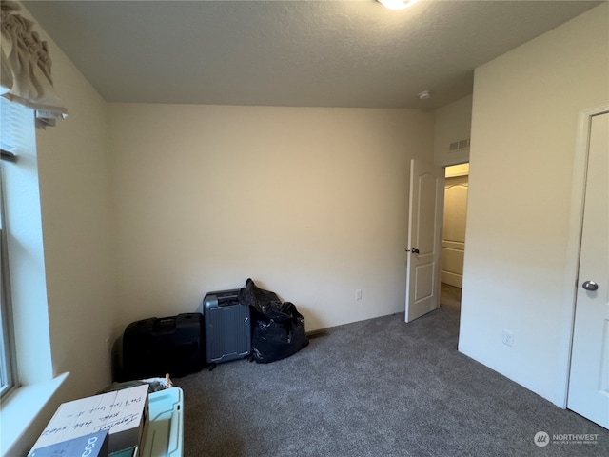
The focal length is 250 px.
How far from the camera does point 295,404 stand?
184 centimetres

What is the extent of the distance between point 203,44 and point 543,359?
323 centimetres

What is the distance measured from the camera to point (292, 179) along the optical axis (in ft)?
9.00

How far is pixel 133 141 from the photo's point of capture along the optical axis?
2281 millimetres

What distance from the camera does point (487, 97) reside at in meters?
2.11

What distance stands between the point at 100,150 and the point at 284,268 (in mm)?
1948

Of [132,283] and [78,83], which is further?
[132,283]

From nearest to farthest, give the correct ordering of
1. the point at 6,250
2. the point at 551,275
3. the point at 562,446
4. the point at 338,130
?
the point at 6,250 < the point at 562,446 < the point at 551,275 < the point at 338,130

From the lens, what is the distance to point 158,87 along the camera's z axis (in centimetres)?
205

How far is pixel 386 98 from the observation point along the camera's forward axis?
2.66m

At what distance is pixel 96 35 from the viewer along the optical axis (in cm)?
145

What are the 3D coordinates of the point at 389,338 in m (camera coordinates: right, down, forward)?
(0.93, 1.20, 2.73)

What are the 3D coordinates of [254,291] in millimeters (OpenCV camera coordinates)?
(-499, 631, 2496)

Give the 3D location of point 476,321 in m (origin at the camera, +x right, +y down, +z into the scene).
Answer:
(1.57, 0.85, 2.29)

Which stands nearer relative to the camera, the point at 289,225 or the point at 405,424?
the point at 405,424

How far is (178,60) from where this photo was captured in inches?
68.6

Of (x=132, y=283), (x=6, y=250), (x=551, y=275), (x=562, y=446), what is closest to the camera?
(x=6, y=250)

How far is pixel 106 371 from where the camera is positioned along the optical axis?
195cm

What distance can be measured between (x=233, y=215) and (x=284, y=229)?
0.57m

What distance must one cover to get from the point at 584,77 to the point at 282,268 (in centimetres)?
274

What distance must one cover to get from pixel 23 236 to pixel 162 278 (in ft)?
4.28

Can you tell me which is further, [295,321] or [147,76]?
[295,321]

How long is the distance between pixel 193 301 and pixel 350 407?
5.57 feet
